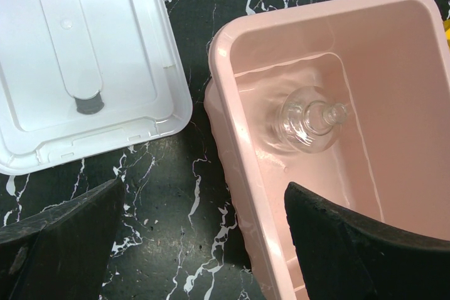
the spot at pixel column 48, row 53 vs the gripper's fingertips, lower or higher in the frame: higher
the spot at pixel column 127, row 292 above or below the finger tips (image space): below
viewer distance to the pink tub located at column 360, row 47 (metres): 0.290
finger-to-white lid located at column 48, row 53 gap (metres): 0.252
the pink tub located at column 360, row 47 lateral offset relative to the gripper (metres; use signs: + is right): 0.167
